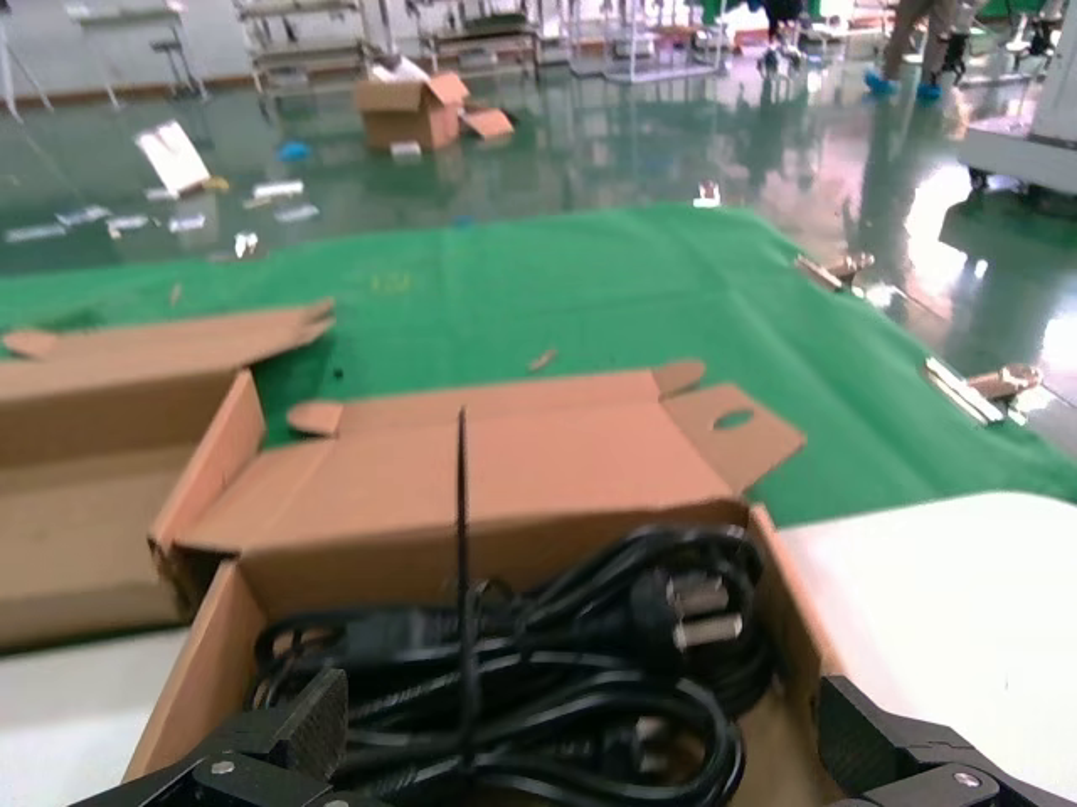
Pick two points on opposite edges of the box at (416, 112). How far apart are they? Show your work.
Physical span ≈ 62.2 cm
Opposite edges: (362, 117), (461, 109)
Span in pixels = √((461 - 362)² + (117 - 109)²) = 99 px
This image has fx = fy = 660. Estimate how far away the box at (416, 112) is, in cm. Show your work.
Distance = focal length · physical span / span in pixels = 660 · 62.2 / 99 = 414.7 cm
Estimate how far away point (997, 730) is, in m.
0.260
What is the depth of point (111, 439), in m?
0.471
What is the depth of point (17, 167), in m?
4.490
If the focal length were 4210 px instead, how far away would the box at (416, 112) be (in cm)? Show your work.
Distance = focal length · physical span / span in pixels = 4210 · 62.2 / 99 = 2645.1 cm
